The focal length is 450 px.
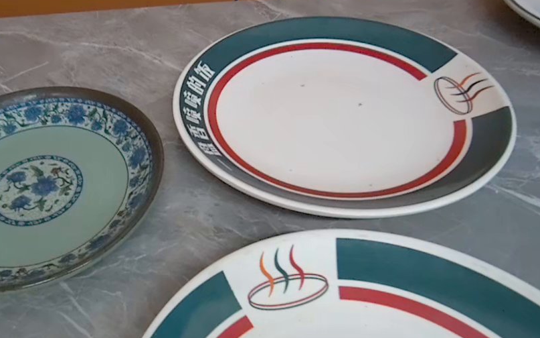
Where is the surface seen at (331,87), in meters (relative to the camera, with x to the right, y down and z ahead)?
(0.034, -0.047, 0.319)

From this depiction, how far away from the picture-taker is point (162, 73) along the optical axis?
0.330 m

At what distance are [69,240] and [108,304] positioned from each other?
4.3cm

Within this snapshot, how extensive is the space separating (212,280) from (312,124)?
0.435 feet

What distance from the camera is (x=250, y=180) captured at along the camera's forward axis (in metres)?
0.234

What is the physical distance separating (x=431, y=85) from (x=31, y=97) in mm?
251

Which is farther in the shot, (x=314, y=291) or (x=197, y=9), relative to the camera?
(x=197, y=9)

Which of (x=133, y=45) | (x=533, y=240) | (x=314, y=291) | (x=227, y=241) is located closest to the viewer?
(x=314, y=291)

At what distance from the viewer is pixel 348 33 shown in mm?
350

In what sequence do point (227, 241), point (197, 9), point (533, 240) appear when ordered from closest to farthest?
point (227, 241)
point (533, 240)
point (197, 9)

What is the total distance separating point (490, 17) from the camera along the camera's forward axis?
0.407 meters

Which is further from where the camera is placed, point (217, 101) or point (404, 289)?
point (217, 101)

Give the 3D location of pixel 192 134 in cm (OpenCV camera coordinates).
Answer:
(-4.6, -1.8, 25.7)

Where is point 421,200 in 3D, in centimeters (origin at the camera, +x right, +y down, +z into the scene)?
(6.6, 1.5, 23.3)

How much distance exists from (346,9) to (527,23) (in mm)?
124

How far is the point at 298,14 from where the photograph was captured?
1.319ft

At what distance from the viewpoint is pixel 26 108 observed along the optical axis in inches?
10.65

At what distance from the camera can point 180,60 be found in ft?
1.133

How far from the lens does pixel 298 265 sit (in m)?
0.201

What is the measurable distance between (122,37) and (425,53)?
219 mm

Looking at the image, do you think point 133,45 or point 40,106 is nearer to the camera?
point 40,106

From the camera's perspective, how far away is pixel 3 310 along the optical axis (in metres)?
0.178
